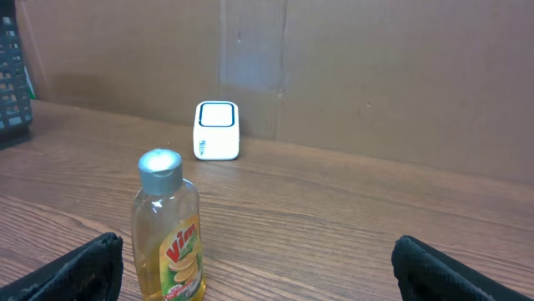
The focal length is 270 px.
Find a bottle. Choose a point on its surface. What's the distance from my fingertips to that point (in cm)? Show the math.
Where the fingertips would meet: at (264, 248), depth ≈ 9.5 cm
Bottle: at (165, 226), depth ≈ 21.3 cm
Ahead = object depth - fingertip depth = 21.3 - 9.5 = 11.8 cm
Right of the fingertips ≈ -7.8 cm
Down from the fingertips ≈ 2.6 cm
Total distance = sqrt(ahead^2 + right^2 + down^2) = sqrt(11.8^2 + (-7.8)^2 + 2.6^2) = 14.4 cm
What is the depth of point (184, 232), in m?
0.223
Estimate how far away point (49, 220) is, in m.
0.366
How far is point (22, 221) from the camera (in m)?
0.362
